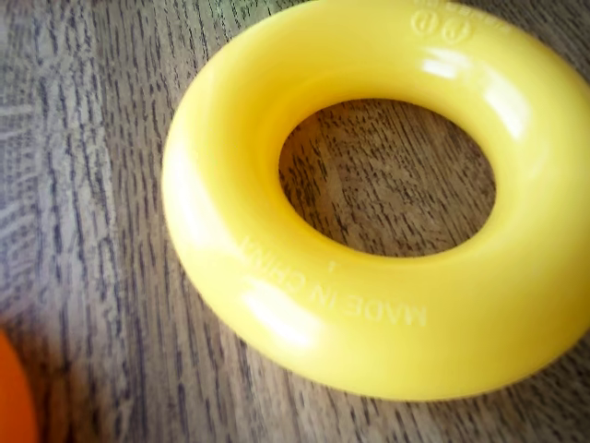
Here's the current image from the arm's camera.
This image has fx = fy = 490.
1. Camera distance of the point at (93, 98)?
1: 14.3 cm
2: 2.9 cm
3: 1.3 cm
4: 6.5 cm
1
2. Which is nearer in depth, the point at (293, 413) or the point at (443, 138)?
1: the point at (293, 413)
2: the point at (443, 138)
1
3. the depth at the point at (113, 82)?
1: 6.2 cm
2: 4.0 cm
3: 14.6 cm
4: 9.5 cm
3
